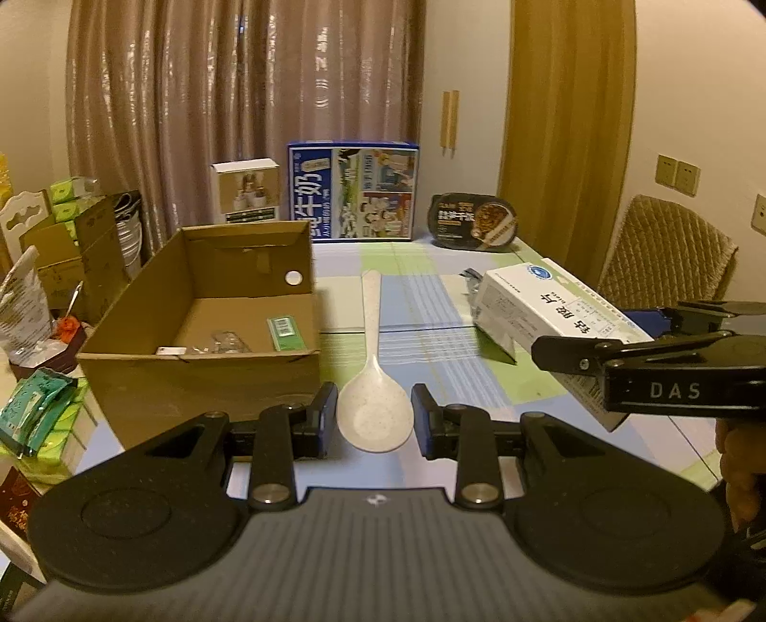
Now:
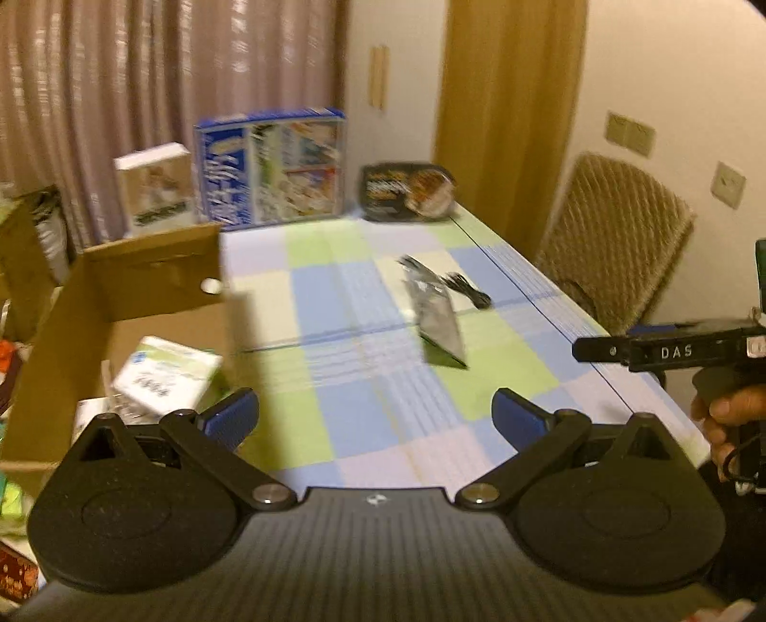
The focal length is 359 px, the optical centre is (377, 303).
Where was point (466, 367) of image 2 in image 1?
[515, 363]
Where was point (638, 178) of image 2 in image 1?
[685, 216]
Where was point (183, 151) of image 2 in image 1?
[274, 165]
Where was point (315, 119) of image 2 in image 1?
[394, 148]
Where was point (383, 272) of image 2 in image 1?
[446, 285]
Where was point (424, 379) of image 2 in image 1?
[476, 368]
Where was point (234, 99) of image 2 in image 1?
[315, 131]
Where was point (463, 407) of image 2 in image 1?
[509, 393]
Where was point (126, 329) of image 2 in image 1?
[208, 306]
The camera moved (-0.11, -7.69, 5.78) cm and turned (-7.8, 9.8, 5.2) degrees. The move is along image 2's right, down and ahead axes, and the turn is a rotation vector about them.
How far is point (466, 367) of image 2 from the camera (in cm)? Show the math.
Match in image 1: (515, 363)
Lens distortion: too large to triangulate
Estimated depth ≈ 43.5 cm
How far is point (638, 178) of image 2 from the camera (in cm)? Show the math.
Match in image 1: (685, 216)
Lens distortion: too large to triangulate
Estimated depth ≈ 71.4 cm
